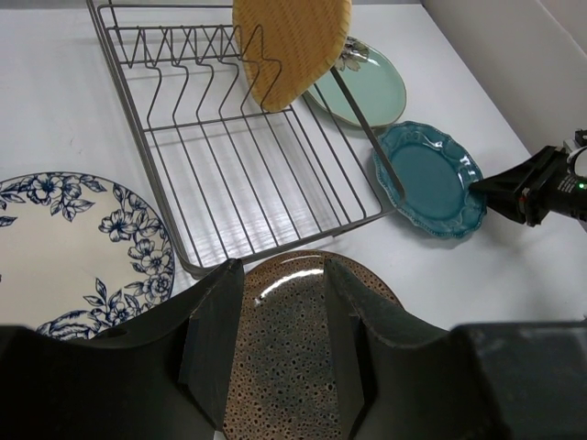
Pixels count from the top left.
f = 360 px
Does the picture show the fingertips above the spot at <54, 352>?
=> Yes.
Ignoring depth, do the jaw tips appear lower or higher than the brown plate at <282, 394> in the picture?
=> Higher.
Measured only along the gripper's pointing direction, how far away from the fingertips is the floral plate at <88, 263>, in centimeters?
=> 11.4 centimeters.
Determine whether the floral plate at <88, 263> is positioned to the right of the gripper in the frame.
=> No.
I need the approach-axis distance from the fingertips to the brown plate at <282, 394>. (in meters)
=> 0.013 meters.
